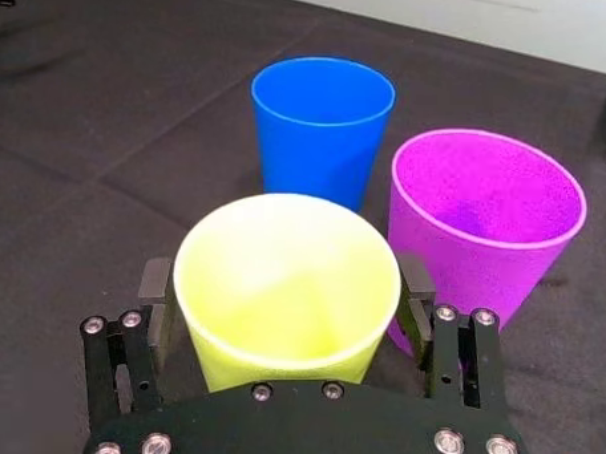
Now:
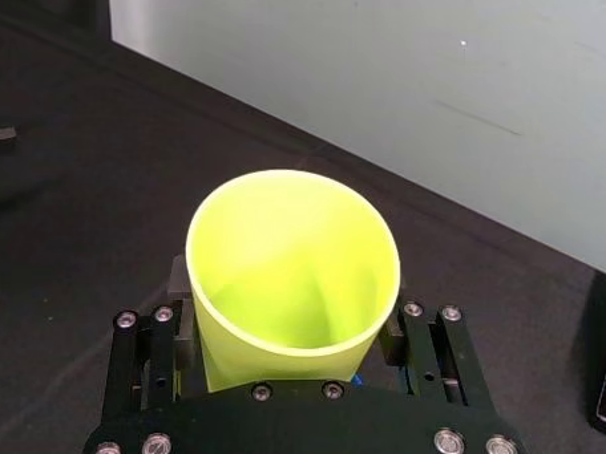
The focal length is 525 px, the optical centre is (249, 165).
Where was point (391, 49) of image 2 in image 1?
out of view
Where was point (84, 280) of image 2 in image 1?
[119, 108]
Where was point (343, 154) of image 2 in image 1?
[356, 16]
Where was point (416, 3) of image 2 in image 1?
out of view
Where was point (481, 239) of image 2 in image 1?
[498, 63]
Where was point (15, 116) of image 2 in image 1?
[41, 13]
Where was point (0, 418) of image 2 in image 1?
[53, 195]
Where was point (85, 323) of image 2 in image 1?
[123, 134]
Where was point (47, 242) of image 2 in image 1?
[81, 87]
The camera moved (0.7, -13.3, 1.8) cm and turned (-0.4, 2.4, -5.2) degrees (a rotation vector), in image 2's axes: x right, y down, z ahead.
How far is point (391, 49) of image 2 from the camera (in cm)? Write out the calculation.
Same point in image 1: out of view, so can't triangulate
Depth ≈ 72.1 cm
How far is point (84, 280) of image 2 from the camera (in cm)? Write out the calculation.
Same point in image 1: (119, 108)
Lens distortion: small
Corrected for the turn = (119, 108) rotated by (0.4, -2.4, 5.2) degrees = (101, 91)
Shift in y = 91 − 280 = -189 px
Pixels from centre = 91 − 165 = -74 px
Depth = (focal length × move down − pixels from centre × move ahead) ÷ shift = (525 × (-13.3) − (-74) × 1.8) ÷ (-189) = (-6982.5 − (-133.2)) ÷ (-189) = -6849.3 ÷ (-189) = 36.2 cm
